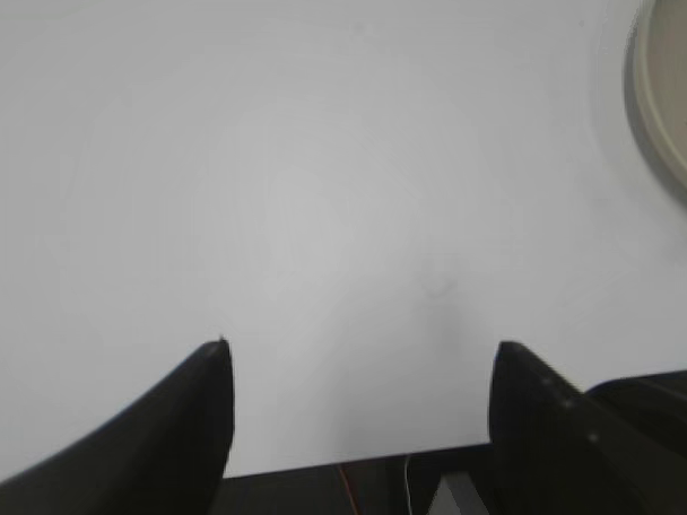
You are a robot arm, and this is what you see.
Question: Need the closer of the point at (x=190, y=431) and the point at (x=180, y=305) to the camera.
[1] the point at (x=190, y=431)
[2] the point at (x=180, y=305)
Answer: 1

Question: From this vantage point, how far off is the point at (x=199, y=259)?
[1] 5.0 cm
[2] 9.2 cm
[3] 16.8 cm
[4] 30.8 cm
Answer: 4

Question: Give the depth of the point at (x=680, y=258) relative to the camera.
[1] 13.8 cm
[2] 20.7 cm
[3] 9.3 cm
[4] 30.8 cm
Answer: 4

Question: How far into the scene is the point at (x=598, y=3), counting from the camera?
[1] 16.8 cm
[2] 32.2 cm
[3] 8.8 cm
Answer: 2

